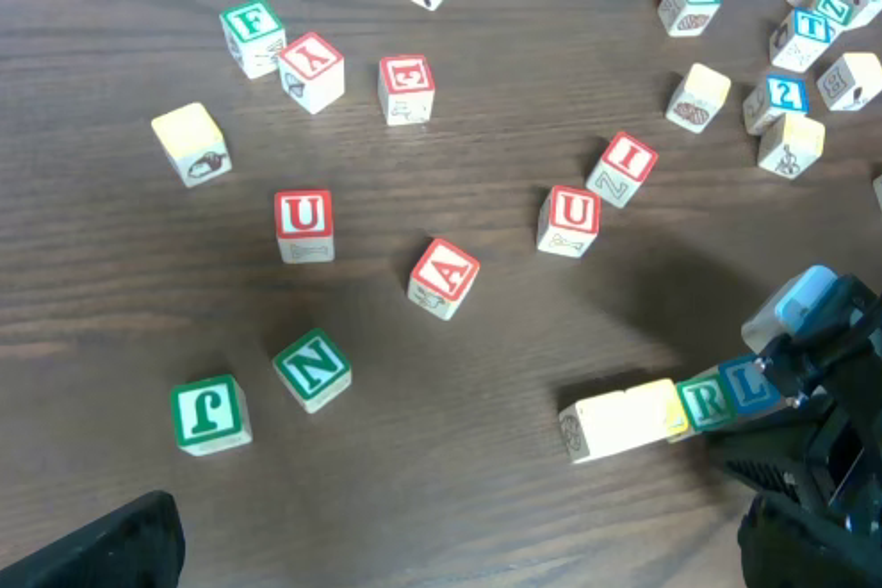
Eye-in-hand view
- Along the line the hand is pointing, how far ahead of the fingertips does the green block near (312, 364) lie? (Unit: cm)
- 18cm
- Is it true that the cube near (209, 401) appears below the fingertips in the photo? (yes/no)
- no
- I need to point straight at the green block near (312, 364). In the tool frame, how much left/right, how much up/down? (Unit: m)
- 0.07m left and 0.07m down
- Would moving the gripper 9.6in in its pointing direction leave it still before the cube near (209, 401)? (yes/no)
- no
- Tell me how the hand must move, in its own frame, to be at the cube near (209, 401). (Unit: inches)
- 5in left, 3in down and 6in forward
